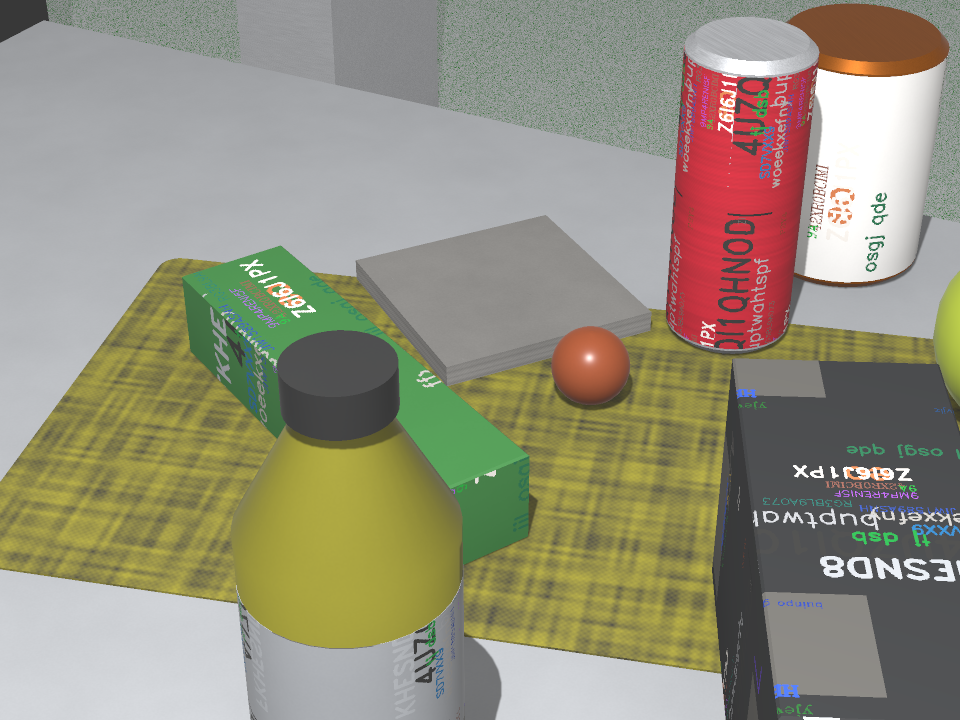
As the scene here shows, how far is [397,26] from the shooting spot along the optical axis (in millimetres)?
2526

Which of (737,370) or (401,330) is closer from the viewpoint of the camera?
(737,370)

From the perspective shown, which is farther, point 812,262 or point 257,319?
point 812,262

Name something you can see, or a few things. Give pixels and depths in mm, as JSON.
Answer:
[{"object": "bottle", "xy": [348, 550], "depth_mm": 418}, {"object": "ball", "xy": [590, 365], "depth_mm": 668}]

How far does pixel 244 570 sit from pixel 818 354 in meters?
0.36

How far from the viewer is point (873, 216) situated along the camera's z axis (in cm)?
74.4

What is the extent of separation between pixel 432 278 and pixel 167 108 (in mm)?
253

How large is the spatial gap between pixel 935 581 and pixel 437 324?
309 mm

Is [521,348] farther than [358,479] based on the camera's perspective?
Yes

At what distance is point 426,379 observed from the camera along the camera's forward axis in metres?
0.64

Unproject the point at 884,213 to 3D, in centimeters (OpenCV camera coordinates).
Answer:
(17.9, -6.5, 74.4)

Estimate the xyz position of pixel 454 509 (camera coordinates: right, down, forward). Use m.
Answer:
(-0.007, 0.039, 0.442)

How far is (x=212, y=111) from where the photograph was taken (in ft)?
3.04

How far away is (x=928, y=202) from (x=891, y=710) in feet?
7.05

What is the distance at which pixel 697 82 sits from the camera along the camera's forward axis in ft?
2.17

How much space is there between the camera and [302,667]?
1.424ft

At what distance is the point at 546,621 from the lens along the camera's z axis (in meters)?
0.58

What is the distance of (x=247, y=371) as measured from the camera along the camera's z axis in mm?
672
